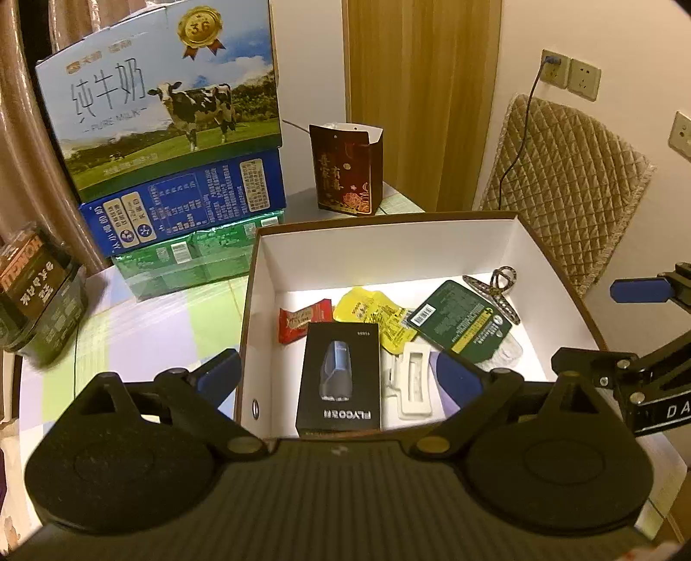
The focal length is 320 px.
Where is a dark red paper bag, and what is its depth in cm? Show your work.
Position in the image: (348, 171)
Opposite edges: (314, 169), (382, 169)
Size in pixels = 382 - 314 = 68 px
Actual size ≈ 11.5 cm
Distance = focal length * actual size / size in pixels = 320 * 11.5 / 68 = 54.1 cm
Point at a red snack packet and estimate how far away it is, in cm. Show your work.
Position in the image: (302, 322)
Opposite edges: (278, 328), (332, 315)
Size in pixels = sqrt((332 - 278)^2 + (328 - 315)^2) = 56 px
Actual size ≈ 7.0 cm
Distance = focal length * actual size / size in pixels = 320 * 7.0 / 56 = 40.0 cm
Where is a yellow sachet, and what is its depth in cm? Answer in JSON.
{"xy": [367, 311], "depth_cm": 40.4}
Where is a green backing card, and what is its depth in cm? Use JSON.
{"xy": [464, 322], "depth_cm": 36.4}
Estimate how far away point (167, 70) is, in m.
0.25
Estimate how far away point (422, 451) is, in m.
0.06
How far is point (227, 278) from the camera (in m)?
0.47
